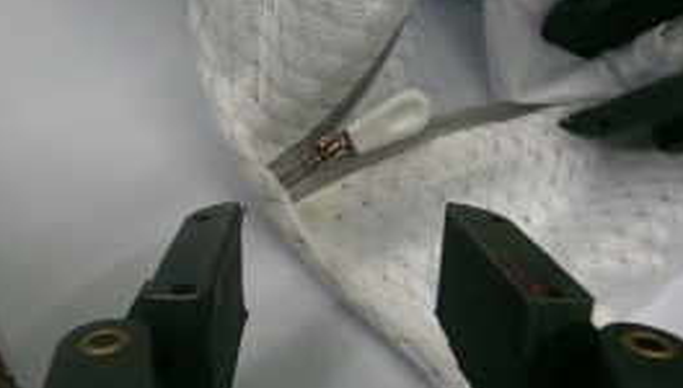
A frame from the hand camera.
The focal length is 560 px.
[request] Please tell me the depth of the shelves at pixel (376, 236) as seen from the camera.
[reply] Not in the image
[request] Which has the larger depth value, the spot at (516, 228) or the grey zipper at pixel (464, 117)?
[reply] The grey zipper at pixel (464, 117)
